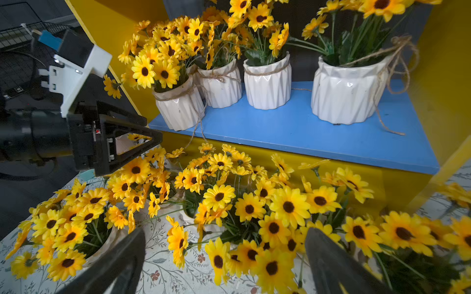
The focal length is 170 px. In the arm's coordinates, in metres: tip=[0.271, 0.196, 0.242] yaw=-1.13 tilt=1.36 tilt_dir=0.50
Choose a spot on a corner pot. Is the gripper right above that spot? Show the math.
Corner pot: at (178, 106)
Where the gripper would land: (252, 287)
Offset right in the picture ≈ -0.109 m
Offset up in the picture ≈ 0.249 m
Picture right, in the arm's axes = (cos(yaw), sin(yaw)) = (cos(-1.13), sin(-1.13)) = (0.427, -0.904)
Picture up, in the arm's axes = (-sin(yaw), cos(yaw)) = (0.904, 0.427)
Move = offset right × picture right + offset up × picture up = -0.109 × (0.427, -0.904) + 0.249 × (0.904, 0.427) = (0.179, 0.205) m
Target = tip + move = (0.271, 0.196) + (0.179, 0.205) = (0.450, 0.401) m
Length of the move = √(0.179² + 0.205²) = 0.272 m
Lined up (within 0.02 m)? 0.272 ≥ 0.02, so no
